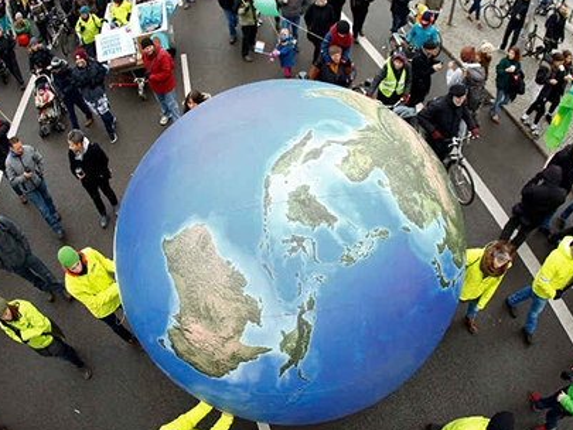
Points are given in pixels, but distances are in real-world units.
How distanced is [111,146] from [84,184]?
8.06ft

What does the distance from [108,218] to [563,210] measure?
7.95 m

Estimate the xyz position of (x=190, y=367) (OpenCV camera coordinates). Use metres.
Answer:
(-0.84, 1.34, 4.95)

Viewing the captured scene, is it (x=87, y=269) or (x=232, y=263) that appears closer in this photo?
(x=232, y=263)

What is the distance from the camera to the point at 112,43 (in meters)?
12.0

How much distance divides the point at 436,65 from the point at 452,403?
5737mm

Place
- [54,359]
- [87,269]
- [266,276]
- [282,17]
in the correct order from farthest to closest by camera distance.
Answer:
[282,17] → [54,359] → [87,269] → [266,276]

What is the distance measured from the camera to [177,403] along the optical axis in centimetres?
750

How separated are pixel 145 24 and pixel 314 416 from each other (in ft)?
32.1

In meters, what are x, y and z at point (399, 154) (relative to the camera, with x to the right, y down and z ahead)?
(1.04, -0.55, 4.97)

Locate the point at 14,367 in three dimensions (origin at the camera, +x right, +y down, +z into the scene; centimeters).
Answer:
(-381, 214, 808)

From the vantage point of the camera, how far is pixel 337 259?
4406mm

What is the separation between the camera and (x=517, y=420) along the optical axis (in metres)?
7.11

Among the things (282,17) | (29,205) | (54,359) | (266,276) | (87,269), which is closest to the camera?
(266,276)

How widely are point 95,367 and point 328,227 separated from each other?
5.08 m

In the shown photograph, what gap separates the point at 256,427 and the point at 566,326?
4741 mm

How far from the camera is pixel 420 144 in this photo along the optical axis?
5434 millimetres

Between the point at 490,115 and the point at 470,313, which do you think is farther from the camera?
the point at 490,115

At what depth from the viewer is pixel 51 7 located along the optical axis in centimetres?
1477

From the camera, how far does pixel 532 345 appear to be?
25.3 feet

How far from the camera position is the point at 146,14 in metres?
12.3

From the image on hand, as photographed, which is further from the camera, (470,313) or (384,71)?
(384,71)

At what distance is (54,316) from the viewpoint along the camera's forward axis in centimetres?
863
